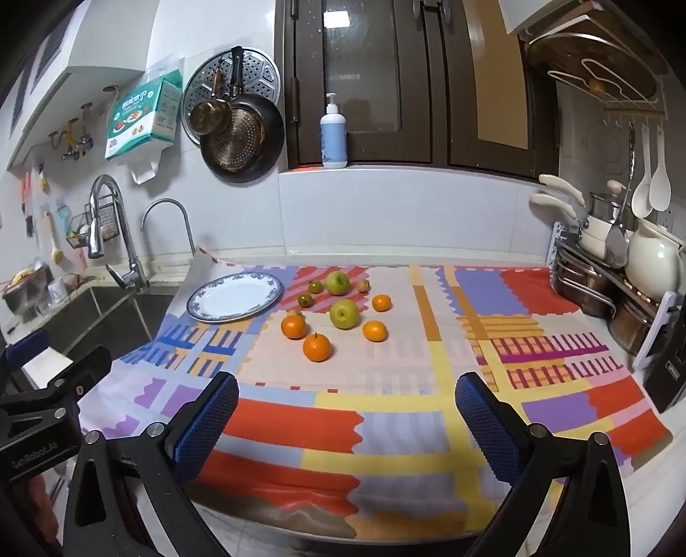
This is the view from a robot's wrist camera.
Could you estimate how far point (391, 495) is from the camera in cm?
19.4 cm.
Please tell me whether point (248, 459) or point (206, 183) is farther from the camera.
Point (206, 183).
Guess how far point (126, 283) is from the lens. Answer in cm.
58.0 cm.
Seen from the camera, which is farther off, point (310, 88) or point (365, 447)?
Point (310, 88).
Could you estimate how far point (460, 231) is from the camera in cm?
59.0 cm.
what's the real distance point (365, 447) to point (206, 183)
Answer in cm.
68.8 cm.
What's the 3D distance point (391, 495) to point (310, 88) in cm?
78.4 cm.
